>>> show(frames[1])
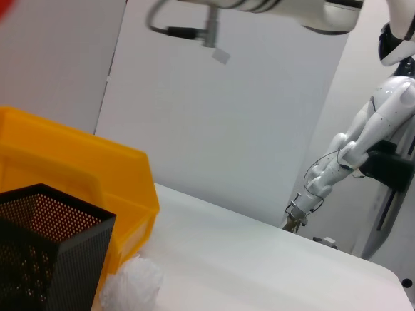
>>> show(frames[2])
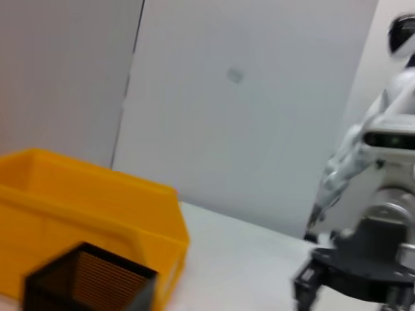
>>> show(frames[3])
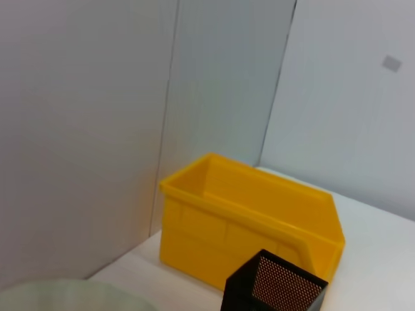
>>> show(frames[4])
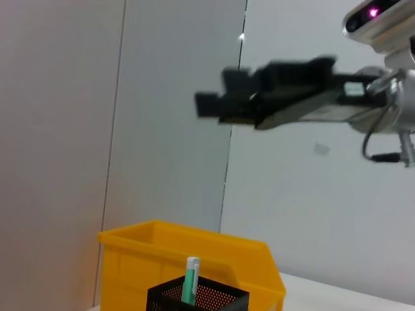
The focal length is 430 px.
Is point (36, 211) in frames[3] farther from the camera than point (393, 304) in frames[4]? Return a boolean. false
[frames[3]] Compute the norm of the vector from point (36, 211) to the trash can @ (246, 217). ~0.22 meters
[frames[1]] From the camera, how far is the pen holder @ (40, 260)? ~0.27 meters
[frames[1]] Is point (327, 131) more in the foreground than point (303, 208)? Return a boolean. false
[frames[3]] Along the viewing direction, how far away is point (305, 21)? ~0.84 meters
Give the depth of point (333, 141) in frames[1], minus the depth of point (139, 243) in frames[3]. 1.49 meters
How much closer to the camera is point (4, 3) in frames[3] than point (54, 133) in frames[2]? 0.31 meters
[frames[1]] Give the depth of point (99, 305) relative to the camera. ~0.40 meters
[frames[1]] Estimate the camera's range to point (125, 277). ~0.37 meters
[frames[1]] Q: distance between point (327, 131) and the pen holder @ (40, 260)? ~2.36 meters
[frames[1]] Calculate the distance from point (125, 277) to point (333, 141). ~1.87 meters
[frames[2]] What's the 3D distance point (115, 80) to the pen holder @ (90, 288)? ~0.49 meters
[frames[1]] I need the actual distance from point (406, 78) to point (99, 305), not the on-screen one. ~1.73 meters
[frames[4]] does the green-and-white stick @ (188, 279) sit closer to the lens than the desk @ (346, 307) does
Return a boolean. true
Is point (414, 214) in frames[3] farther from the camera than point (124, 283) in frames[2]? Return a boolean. true
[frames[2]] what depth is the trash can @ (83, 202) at ~0.53 meters
